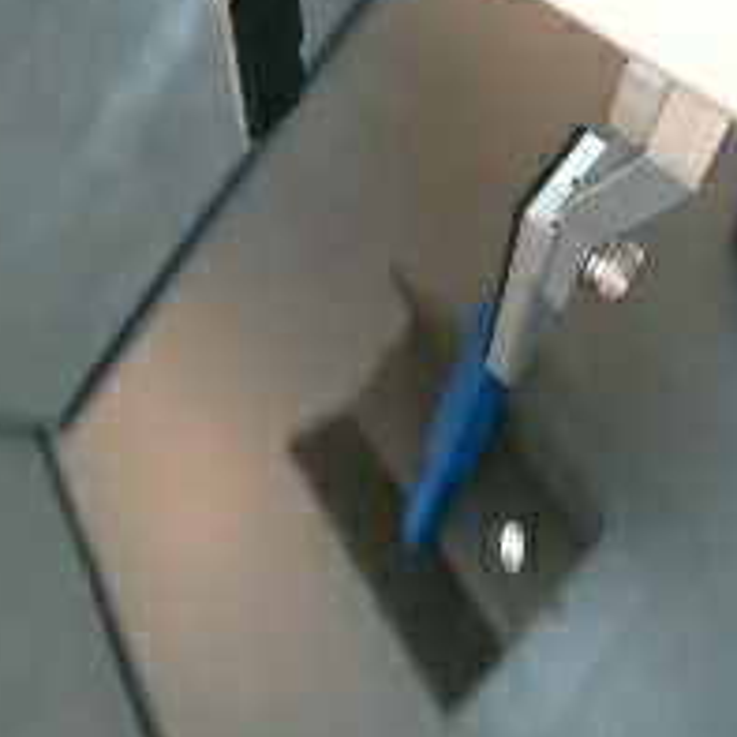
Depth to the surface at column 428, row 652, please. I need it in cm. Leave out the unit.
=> 25.1
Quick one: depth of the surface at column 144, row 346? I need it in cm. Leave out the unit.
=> 38.5
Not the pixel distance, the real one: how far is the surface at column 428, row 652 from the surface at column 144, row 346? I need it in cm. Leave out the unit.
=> 24.3
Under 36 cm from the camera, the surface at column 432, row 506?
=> Yes.
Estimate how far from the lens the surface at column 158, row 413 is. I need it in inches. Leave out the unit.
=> 14.5
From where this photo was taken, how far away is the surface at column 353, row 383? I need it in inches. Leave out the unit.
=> 12.8
